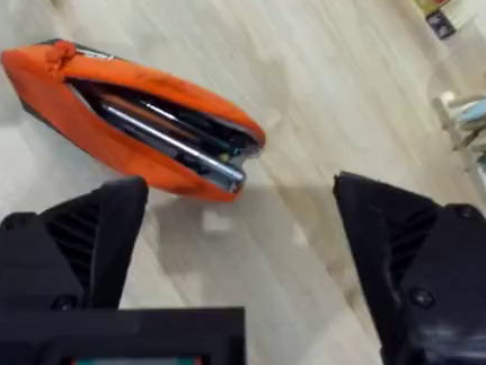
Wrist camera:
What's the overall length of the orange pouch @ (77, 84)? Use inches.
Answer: approx. 8.7 inches
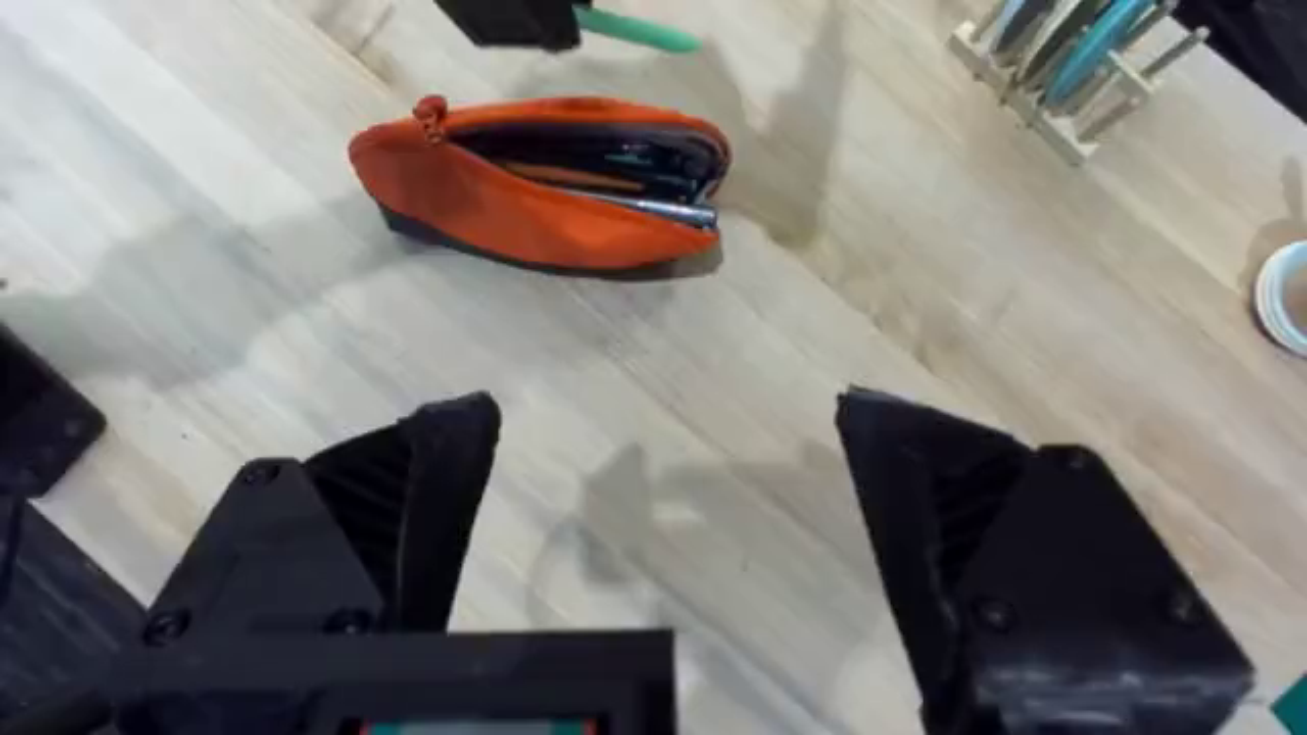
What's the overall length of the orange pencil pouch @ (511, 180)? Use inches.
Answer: approx. 8.7 inches
